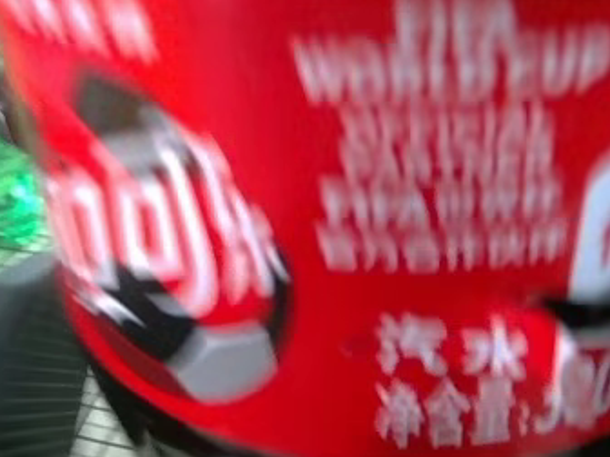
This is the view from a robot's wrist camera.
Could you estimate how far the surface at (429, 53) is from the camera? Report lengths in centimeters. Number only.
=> 3.9
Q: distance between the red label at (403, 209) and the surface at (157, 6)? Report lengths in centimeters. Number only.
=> 1.9
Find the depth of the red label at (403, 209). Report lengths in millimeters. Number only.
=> 44
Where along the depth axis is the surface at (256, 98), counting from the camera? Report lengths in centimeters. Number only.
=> 4.2
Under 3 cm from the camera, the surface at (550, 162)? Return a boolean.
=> false
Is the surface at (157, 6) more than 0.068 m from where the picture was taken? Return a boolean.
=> false
